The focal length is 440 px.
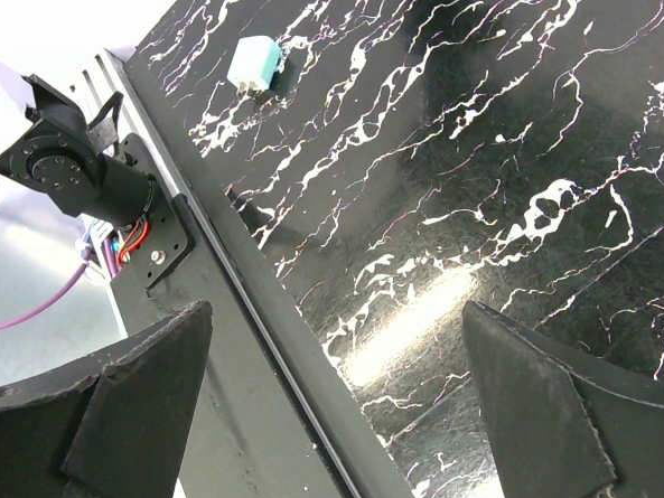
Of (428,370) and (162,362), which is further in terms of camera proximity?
(428,370)

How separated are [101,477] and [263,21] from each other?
1.590ft

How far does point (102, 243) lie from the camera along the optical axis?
49.9 cm

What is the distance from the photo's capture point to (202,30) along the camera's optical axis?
1.725 feet

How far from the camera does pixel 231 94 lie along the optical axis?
464mm

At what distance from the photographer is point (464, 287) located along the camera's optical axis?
0.29m

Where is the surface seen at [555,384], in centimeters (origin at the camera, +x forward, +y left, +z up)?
(8.3, -4.3, -2.6)

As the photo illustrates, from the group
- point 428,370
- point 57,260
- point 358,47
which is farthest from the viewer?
point 57,260

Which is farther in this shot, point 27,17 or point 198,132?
point 27,17

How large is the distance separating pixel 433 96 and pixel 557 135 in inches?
3.90

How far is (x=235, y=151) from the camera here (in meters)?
0.43

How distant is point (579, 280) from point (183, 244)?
1.089ft

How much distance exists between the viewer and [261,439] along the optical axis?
0.33 meters

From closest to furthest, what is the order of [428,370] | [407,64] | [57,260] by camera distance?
[428,370] → [407,64] → [57,260]

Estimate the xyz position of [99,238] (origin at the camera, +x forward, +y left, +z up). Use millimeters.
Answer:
(506, 267, 11)

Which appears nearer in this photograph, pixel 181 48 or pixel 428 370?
pixel 428 370

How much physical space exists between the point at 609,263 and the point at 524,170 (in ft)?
0.26

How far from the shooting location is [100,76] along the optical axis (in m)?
0.62

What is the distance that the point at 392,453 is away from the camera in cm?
27.9

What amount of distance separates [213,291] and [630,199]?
32.2 cm

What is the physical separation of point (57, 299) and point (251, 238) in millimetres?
251

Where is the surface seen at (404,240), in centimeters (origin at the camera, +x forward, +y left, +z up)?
(31.9, -5.3, 0.6)

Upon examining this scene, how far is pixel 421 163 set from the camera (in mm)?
330
